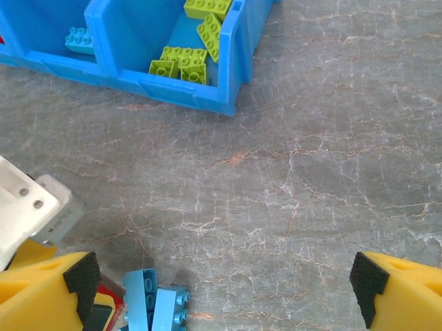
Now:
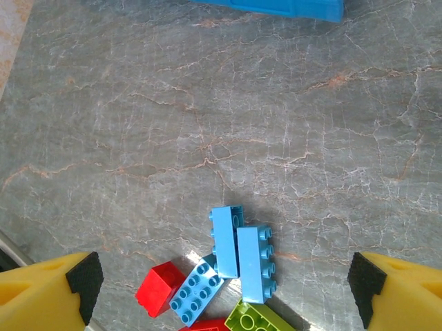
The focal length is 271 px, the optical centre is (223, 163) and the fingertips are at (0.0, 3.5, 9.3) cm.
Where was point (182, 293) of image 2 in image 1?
out of view
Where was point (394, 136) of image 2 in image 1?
[279, 202]
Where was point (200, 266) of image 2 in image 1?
out of view
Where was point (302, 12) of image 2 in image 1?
[206, 106]
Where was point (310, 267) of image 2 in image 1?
[222, 323]
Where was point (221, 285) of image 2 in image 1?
out of view
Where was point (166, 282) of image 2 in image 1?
out of view
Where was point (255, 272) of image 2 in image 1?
out of view
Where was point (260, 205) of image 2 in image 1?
[177, 268]
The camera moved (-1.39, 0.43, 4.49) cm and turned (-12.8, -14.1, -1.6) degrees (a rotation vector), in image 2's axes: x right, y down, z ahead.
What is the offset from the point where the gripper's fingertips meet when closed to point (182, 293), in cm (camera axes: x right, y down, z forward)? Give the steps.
Same point in image 1: out of view, so can't triangulate
Estimated depth: about 26.9 cm
Right of the camera: about -4.1 cm
Down from the camera: about 13.1 cm
From the fingertips = (right, down, depth) - fingertips = (-4.1, 13.1, 26.9) - (0.0, 3.5, 9.3) = (-4.1, 9.6, 17.6) cm
Between the fingers? no
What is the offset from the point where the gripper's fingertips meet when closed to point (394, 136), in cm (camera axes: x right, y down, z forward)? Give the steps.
Same point in image 1: (279, 202)
Lens distortion: small
Corrected for the turn = (279, 202) rotated by (12.8, 14.1, 1.6) degrees = (353, 144)
Disparity in x = 353 - 394 = -41 px
Pixels from centre = 353 - 223 = 130 px
Depth = (focal length * move right - pixels from centre * move ahead) / disparity = (271 * (-1.39) - 130 * 4.49) / (-41) = (-376.69 - 583.7) / (-41) = -960.39 / (-41) = 23.4 cm
Right of the camera: about 14.9 cm
Down from the camera: about -2.4 cm
From the fingertips = (right, down, depth) - fingertips = (14.9, -2.4, 23.4) - (0.0, 3.5, 9.3) = (14.9, -5.9, 14.1) cm
Between the fingers? no
